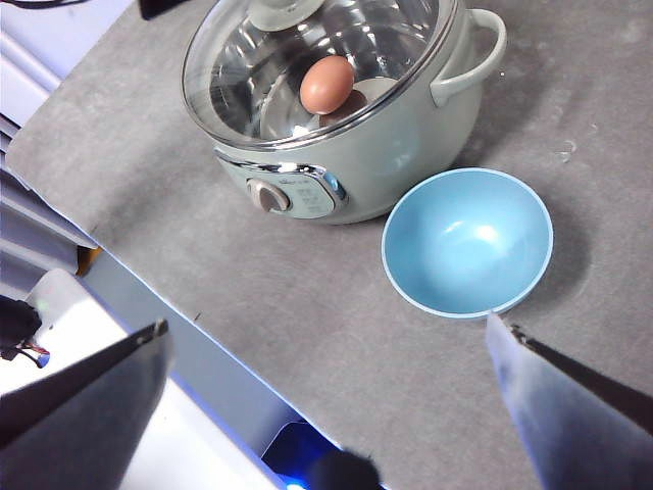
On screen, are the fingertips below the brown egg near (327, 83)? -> yes
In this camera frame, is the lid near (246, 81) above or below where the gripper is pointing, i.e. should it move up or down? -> up
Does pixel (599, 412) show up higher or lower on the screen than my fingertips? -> lower
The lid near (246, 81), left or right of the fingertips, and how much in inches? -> left by 3.4 inches
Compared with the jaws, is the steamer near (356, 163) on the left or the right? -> right
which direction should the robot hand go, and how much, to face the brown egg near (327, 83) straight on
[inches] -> left by 0.2 inches, up by 2.2 inches
